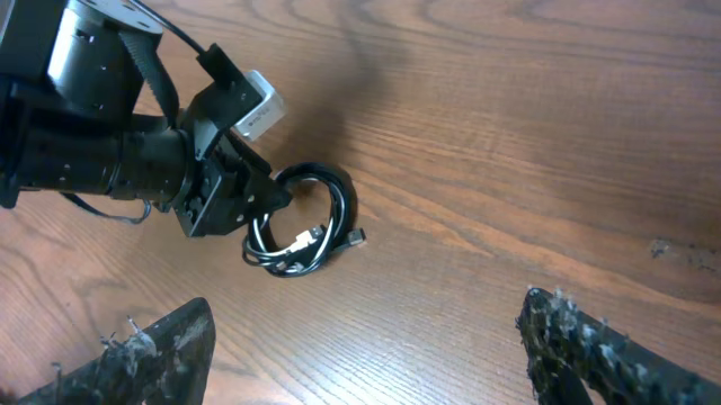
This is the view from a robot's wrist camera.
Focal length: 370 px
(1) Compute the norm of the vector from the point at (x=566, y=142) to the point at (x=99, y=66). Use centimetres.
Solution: ~33.7cm
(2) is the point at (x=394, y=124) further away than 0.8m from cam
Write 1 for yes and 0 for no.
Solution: 0
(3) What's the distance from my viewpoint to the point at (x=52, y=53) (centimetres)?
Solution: ~19.2cm
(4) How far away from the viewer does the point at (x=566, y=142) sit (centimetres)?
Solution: ~30.4cm
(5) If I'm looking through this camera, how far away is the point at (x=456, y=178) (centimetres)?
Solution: ~33.1cm
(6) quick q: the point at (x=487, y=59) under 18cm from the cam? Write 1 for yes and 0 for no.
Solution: 0
